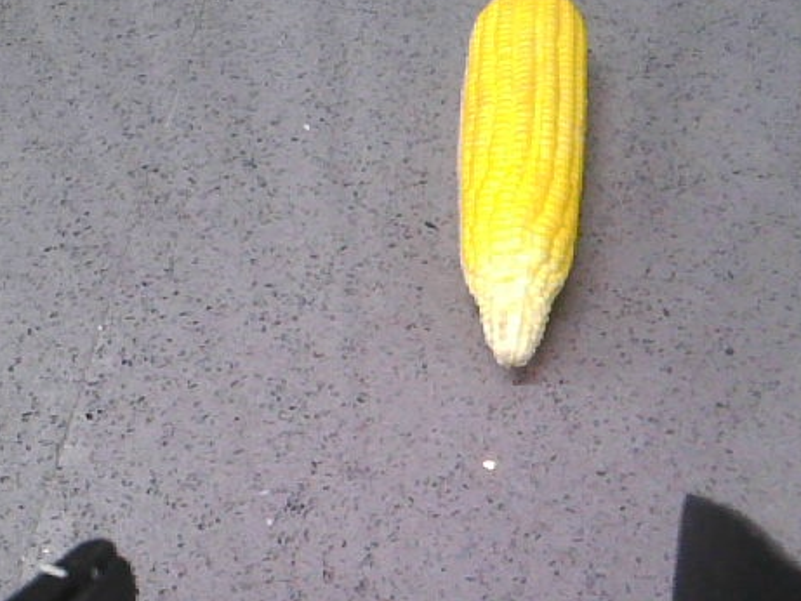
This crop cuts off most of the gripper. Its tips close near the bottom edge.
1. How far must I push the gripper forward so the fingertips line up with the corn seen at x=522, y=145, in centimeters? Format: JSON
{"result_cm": 22.5}
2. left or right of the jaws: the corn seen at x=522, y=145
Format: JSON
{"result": "right"}
